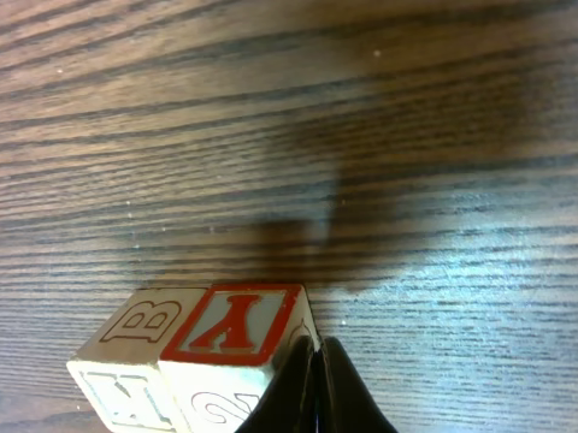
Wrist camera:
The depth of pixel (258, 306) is 104 mm.
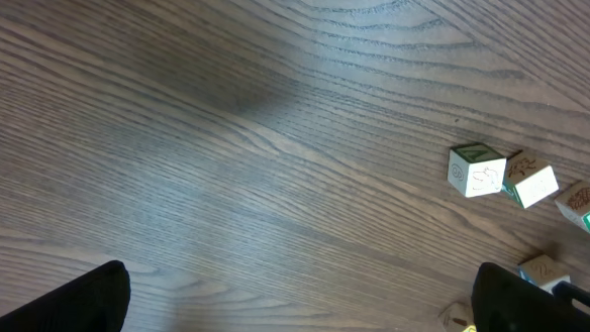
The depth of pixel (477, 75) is 245 mm.
